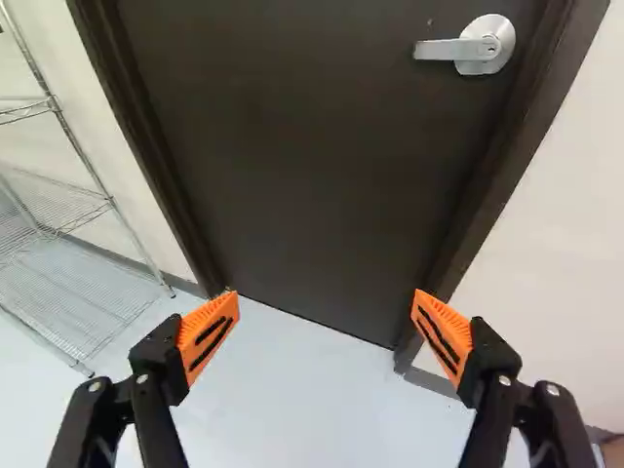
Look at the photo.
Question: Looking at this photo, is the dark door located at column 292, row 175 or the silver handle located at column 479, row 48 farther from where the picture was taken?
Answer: the dark door

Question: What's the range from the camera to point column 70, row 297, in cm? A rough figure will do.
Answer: around 118 centimetres

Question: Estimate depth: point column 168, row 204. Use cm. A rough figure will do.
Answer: around 81 centimetres

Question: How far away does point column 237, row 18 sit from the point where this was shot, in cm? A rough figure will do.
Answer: around 46 centimetres

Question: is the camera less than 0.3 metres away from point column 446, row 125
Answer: no

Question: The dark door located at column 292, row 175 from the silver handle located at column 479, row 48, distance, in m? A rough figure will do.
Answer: around 0.45 metres

